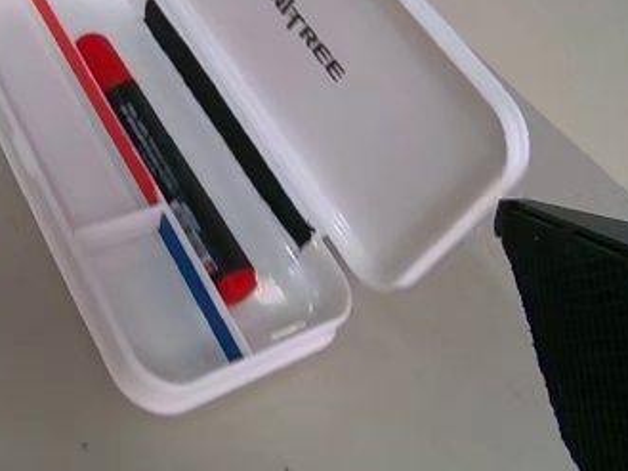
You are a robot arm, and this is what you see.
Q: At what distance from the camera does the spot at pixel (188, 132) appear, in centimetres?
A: 29.8 cm
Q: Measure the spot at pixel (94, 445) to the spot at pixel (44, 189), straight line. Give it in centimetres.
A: 8.5 cm
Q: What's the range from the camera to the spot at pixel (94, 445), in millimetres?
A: 221 mm
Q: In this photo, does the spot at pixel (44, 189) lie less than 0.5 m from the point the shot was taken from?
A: Yes
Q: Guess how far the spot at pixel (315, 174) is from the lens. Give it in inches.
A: 11.3 in
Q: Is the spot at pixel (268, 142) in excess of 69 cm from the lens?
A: No
